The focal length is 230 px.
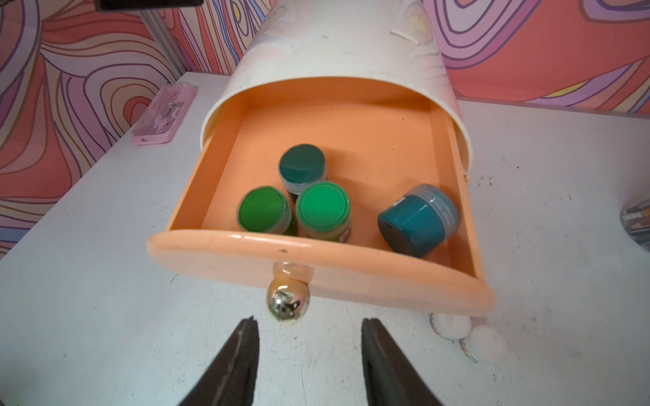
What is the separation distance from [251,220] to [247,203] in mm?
11

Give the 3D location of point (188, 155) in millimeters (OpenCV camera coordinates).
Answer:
(-278, -98, 508)

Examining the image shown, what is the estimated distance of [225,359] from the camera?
0.065m

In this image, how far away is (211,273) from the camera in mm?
132

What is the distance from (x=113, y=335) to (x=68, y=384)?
0.225 feet

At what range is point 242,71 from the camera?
172mm

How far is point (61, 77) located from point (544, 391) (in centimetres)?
94.5

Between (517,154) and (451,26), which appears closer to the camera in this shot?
(517,154)

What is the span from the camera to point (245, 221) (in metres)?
0.143

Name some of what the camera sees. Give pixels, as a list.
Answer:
- gold knob (287,304)

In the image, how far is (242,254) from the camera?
9.5 cm

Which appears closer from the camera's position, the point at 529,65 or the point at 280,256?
the point at 280,256

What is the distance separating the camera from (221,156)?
0.670ft

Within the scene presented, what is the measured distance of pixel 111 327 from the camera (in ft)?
1.115

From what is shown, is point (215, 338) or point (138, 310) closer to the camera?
point (215, 338)

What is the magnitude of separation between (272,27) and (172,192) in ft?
1.275

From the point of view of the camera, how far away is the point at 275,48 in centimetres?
16.6

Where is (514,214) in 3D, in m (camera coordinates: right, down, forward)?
(0.291, 0.016, 0.329)
